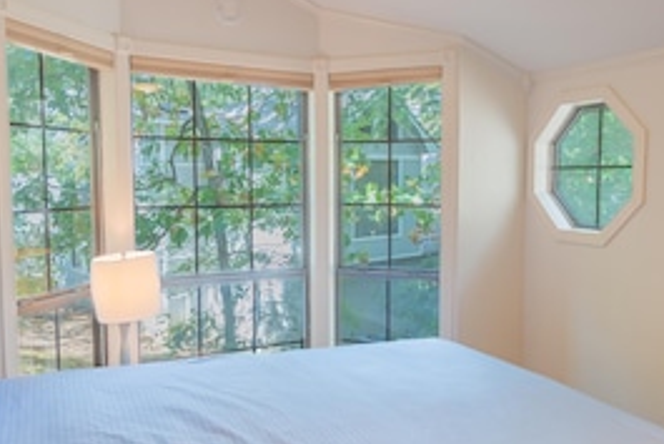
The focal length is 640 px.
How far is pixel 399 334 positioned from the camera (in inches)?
144

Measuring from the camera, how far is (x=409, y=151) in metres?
3.53

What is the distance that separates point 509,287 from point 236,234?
1.53m

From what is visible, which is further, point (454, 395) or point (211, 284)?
point (211, 284)

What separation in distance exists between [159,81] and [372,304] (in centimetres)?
167

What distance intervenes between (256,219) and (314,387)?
5.23 feet

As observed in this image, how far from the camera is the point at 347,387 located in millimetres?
2143

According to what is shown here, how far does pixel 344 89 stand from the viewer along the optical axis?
11.6 ft

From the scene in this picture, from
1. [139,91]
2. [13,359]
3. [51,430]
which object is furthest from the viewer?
[139,91]

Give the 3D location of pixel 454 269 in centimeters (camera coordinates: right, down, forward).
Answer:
(65, 25, 329)

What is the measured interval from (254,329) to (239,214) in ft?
2.19

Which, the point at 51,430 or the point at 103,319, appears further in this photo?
the point at 103,319

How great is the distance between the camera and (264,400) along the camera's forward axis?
2060mm

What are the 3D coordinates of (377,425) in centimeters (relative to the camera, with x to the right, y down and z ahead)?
(13, 58, 183)

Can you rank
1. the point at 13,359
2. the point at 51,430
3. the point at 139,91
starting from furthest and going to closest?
the point at 139,91
the point at 13,359
the point at 51,430

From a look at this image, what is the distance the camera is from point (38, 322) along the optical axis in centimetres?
293

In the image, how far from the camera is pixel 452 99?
3227 millimetres

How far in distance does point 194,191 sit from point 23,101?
94 cm

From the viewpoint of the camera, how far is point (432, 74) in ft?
10.8

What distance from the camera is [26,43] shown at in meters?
2.65

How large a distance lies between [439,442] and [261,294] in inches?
82.6

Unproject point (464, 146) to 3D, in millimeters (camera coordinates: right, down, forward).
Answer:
(690, -384, 3250)
